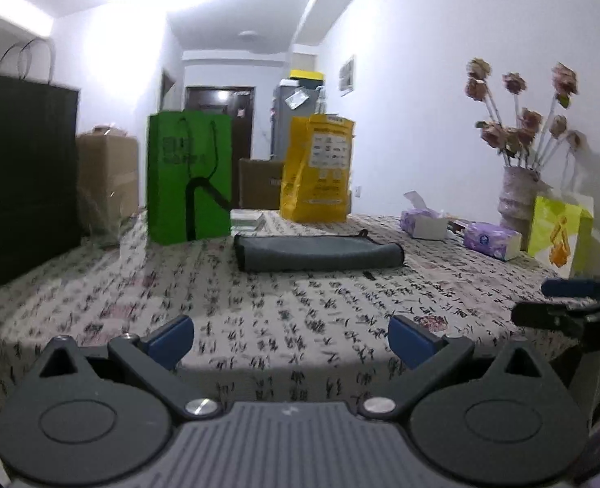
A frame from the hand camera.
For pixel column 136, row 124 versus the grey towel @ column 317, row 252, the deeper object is pixel column 136, row 124.
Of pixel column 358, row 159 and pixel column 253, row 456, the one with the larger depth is pixel column 358, row 159.
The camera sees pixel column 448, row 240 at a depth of 0.78 m.
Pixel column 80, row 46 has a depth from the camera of 2.09 m.
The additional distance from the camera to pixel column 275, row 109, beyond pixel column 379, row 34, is 1.56 m.
